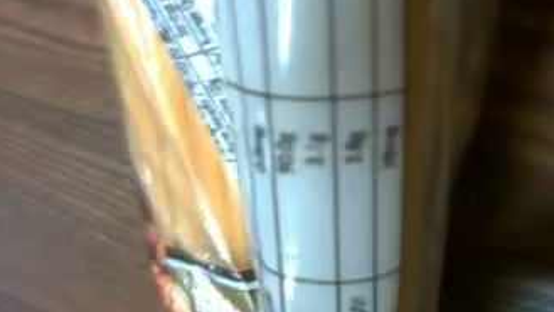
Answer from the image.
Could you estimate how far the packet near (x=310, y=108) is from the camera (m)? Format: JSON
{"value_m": 0.050}
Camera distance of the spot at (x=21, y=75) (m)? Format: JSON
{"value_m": 0.182}
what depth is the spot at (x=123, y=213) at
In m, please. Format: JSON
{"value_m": 0.174}
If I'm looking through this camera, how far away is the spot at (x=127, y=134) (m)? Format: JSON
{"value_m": 0.157}
